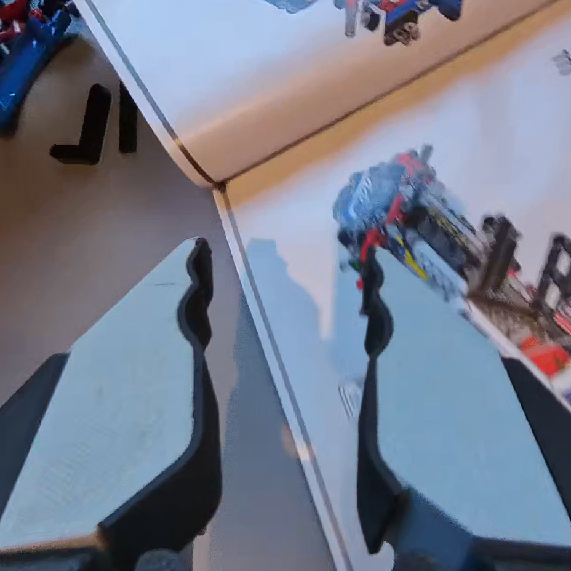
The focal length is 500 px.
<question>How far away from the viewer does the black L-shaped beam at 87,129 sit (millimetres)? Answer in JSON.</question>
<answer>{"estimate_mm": 245}</answer>
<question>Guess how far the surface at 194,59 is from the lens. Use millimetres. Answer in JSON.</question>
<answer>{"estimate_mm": 201}</answer>
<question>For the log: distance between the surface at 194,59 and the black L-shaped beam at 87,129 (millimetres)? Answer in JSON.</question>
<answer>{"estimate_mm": 76}</answer>
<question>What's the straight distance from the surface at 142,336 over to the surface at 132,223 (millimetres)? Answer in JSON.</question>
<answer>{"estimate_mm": 155}</answer>
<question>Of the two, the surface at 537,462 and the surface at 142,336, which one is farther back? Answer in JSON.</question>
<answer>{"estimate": "surface at 142,336"}</answer>
